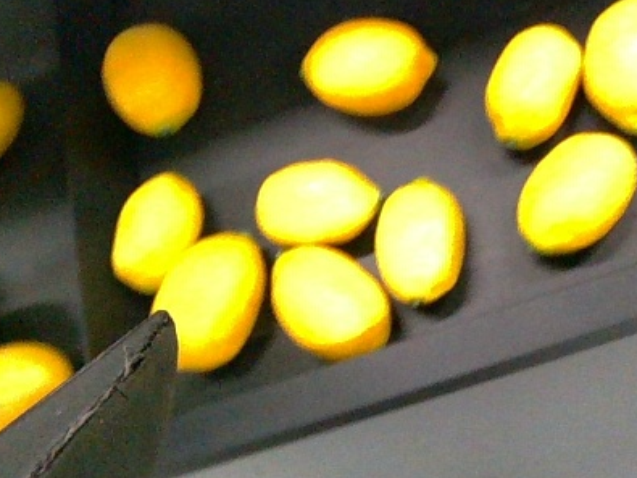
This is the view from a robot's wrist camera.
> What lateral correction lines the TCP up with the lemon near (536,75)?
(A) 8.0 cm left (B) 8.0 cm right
B
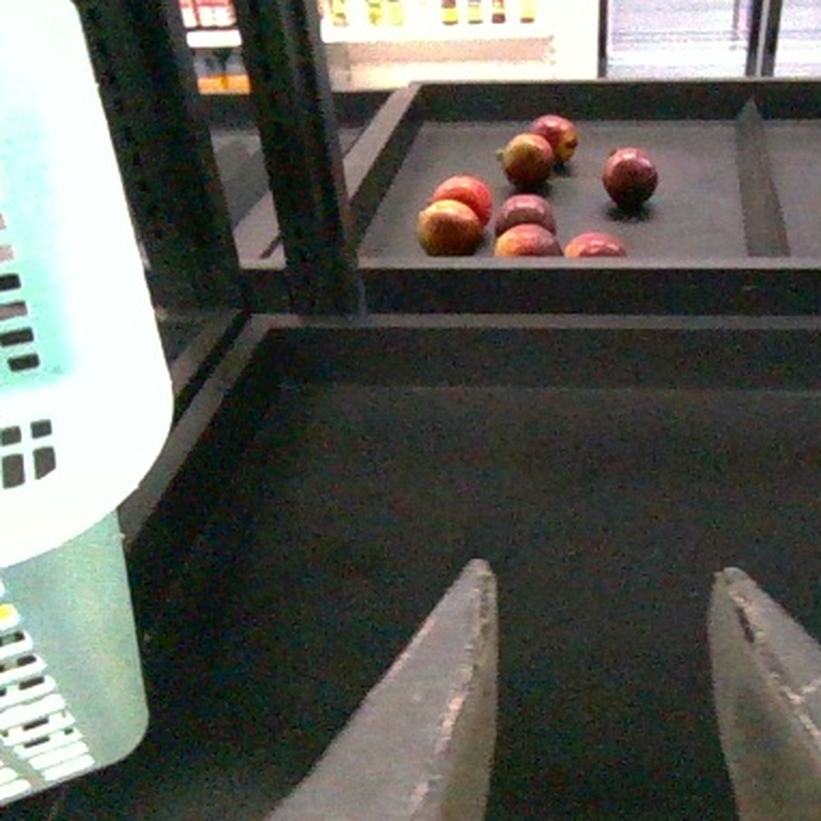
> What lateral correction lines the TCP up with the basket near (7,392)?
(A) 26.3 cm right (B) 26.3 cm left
B
